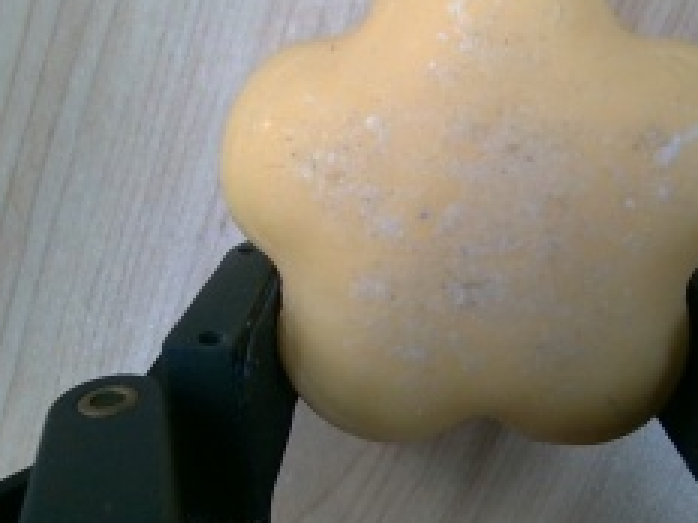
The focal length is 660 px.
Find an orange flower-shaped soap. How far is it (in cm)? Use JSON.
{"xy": [494, 157], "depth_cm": 6.4}
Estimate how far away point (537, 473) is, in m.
0.113
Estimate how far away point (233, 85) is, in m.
0.104
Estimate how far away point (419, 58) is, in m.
0.063
